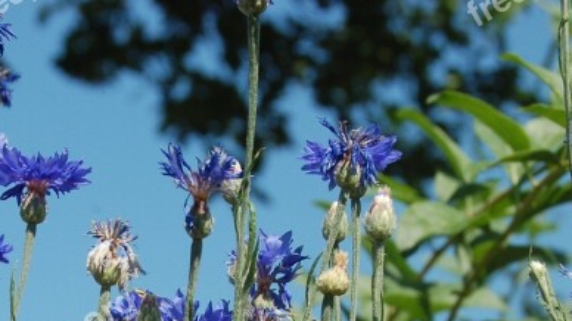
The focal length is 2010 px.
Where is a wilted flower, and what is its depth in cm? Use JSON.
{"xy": [201, 183], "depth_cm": 75.7}
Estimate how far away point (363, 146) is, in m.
0.77
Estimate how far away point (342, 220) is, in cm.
76.1
